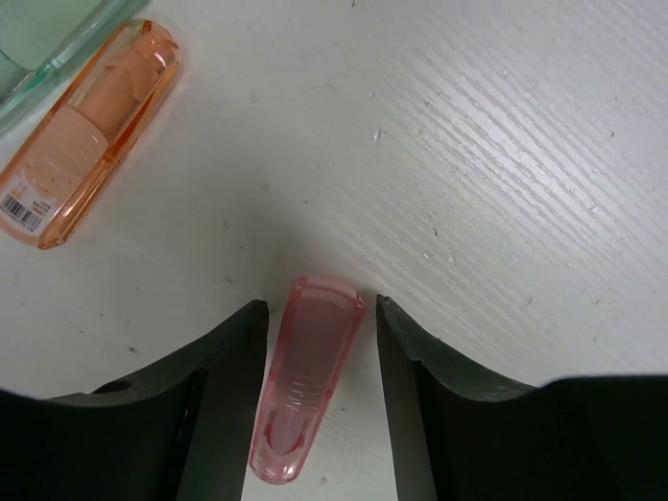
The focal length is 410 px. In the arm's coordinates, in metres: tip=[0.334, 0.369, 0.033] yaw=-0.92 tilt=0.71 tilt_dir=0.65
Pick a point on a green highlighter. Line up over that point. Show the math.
Green highlighter: at (42, 31)
Where the gripper would land: (321, 306)
Error right in the picture ~ -0.080 m
Error up in the picture ~ 0.090 m
Picture right, in the arm's axes = (cos(yaw), sin(yaw)) = (cos(-0.92), sin(-0.92)) = (0.606, -0.796)
Picture up, in the arm's axes = (-sin(yaw), cos(yaw)) = (0.796, 0.606)
Move = error right * picture right + error up * picture up = -0.080 * (0.606, -0.796) + 0.090 * (0.796, 0.606) = (0.023, 0.118) m
Goal = tip + move = (0.334, 0.369) + (0.023, 0.118) = (0.357, 0.487) m
Length of the move = sqrt(0.023**2 + 0.118**2) = 0.120 m
Already lined up (within 0.02 m)? 0.120 >= 0.02, so no
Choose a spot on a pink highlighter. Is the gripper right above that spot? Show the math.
Pink highlighter: at (308, 387)
Where the gripper would land: (321, 306)
Error right in the picture ~ -0.005 m
Error up in the picture ~ -0.030 m
Picture right, in the arm's axes = (cos(yaw), sin(yaw)) = (cos(-0.92), sin(-0.92)) = (0.606, -0.796)
Picture up, in the arm's axes = (-sin(yaw), cos(yaw)) = (0.796, 0.606)
Move = error right * picture right + error up * picture up = -0.005 * (0.606, -0.796) + (-0.030) * (0.796, 0.606) = (-0.027, -0.014) m
Goal = tip + move = (0.334, 0.369) + (-0.027, -0.014) = (0.307, 0.355) m
Length of the move = sqrt((-0.027)**2 + (-0.014)**2) = 0.030 m
Lined up (within 0.02 m)? 0.030 >= 0.02, so no
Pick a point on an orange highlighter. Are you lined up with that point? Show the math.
Orange highlighter: at (89, 137)
Where the gripper would land: (321, 306)
Error right in the picture ~ -0.072 m
Error up in the picture ~ 0.060 m
Picture right, in the arm's axes = (cos(yaw), sin(yaw)) = (cos(-0.92), sin(-0.92)) = (0.606, -0.796)
Picture up, in the arm's axes = (-sin(yaw), cos(yaw)) = (0.796, 0.606)
Move = error right * picture right + error up * picture up = -0.072 * (0.606, -0.796) + 0.060 * (0.796, 0.606) = (0.004, 0.094) m
Goal = tip + move = (0.334, 0.369) + (0.004, 0.094) = (0.338, 0.463) m
Length of the move = sqrt(0.004**2 + 0.094**2) = 0.094 m
Lined up (within 0.02 m)? 0.094 >= 0.02, so no
